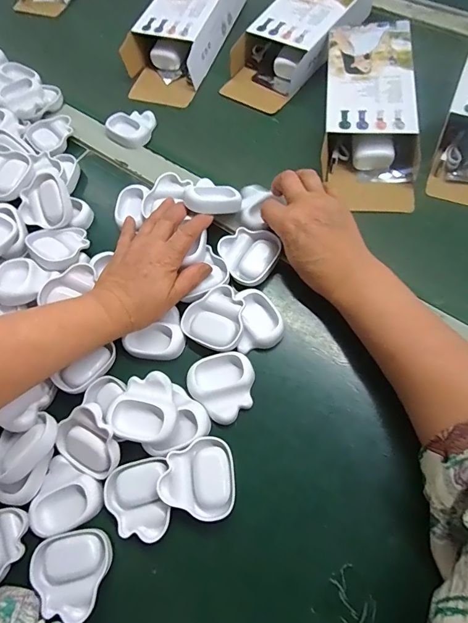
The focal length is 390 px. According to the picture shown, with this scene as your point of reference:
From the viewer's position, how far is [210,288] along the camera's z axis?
40.1 centimetres

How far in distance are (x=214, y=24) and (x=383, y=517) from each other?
624 millimetres

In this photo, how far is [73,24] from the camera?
2.524 ft

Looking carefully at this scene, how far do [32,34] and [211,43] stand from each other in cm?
44.5

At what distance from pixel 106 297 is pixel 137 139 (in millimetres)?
253

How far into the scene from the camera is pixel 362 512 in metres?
0.32

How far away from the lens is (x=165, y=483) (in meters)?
0.34

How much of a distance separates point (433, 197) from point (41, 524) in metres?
0.50

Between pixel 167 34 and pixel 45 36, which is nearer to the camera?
pixel 167 34

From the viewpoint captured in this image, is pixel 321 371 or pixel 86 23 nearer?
pixel 321 371

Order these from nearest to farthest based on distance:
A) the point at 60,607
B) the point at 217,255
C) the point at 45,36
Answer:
the point at 60,607
the point at 217,255
the point at 45,36

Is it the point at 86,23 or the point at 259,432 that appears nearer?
the point at 259,432

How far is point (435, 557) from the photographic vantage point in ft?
0.94

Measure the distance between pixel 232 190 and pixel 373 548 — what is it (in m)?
0.36

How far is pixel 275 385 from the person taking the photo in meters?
0.37

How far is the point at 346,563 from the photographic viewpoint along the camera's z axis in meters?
0.31

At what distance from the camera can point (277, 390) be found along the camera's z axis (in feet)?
1.21

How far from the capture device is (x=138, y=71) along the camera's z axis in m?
0.56

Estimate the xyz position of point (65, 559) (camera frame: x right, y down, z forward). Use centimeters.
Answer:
(-13.8, 20.4, 32.4)

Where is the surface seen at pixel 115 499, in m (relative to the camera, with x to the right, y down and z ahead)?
(-0.102, 0.163, 0.342)

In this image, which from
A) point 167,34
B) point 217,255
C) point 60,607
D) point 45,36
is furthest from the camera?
point 45,36

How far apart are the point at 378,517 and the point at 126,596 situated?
21.1 cm

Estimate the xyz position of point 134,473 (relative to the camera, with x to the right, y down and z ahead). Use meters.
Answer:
(-0.087, 0.141, 0.343)
